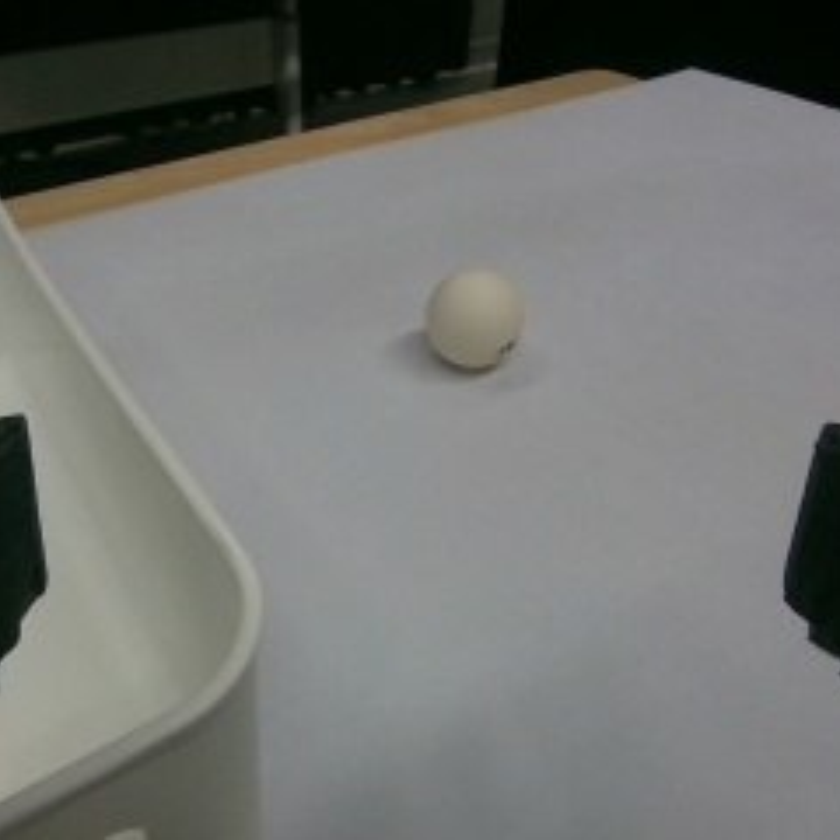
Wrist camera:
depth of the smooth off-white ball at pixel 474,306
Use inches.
About 11.8 inches.
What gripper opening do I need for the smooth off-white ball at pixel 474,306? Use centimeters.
About 3.8 centimeters.
